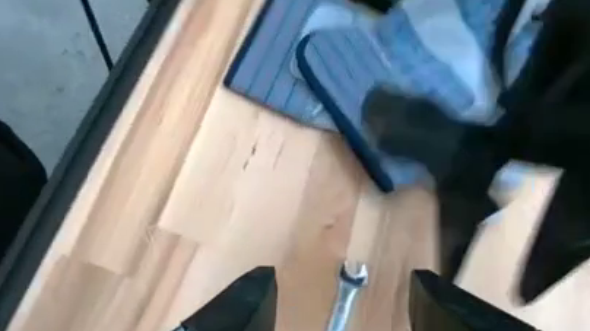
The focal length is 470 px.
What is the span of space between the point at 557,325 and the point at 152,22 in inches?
15.77

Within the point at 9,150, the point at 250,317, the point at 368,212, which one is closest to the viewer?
the point at 250,317

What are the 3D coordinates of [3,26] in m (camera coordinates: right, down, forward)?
(-0.688, -0.326, 1.146)

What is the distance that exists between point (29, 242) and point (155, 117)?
0.117m

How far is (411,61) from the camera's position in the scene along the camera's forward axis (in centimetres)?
40.3

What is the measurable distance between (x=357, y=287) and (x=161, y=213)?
0.145 metres

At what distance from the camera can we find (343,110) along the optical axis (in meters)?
0.370

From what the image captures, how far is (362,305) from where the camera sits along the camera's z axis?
326 millimetres

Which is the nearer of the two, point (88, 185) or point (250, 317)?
point (250, 317)

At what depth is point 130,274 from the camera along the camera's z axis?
0.291 metres

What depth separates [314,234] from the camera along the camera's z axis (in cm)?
34.0

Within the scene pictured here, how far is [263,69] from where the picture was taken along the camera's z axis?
38.0 centimetres

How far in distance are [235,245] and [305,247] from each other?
5.0 centimetres

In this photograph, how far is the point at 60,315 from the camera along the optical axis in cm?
27.1

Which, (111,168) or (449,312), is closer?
(449,312)

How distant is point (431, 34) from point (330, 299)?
24.2 centimetres

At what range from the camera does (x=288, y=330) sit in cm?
30.4

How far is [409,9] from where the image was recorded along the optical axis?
1.329 feet

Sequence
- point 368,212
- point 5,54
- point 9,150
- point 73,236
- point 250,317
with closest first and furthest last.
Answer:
point 250,317, point 73,236, point 368,212, point 9,150, point 5,54

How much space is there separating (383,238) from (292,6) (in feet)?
0.692

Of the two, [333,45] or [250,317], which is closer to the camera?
[250,317]

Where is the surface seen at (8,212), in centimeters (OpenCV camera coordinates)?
(-29.0, 4.8, 47.6)

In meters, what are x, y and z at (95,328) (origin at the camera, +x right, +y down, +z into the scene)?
(-0.118, 0.097, 0.273)
